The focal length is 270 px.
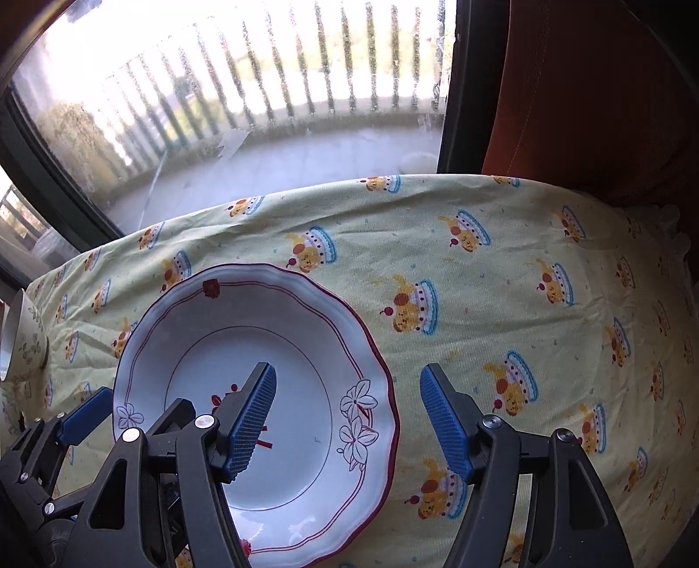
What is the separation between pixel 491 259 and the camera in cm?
17.2

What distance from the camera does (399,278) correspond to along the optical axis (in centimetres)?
17.3

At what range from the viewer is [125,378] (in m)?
0.13

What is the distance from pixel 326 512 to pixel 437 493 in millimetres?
63

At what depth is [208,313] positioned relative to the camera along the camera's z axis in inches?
5.96

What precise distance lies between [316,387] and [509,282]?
0.14 meters

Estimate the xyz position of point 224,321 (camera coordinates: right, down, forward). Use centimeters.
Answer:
(-7.6, 1.3, 15.4)

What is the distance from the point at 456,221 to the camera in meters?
0.19

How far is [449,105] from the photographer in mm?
290

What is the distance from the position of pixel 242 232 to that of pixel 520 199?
0.781 feet

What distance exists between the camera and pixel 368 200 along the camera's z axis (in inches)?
7.85

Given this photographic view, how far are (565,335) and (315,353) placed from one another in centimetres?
17.1

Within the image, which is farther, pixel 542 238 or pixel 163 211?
pixel 163 211

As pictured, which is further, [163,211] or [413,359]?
[163,211]

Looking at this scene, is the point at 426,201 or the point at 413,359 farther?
the point at 426,201

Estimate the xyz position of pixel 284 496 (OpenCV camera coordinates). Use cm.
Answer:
(-3.4, 10.7, 11.5)

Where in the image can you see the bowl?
(24,338)

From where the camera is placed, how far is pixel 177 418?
0.338 feet
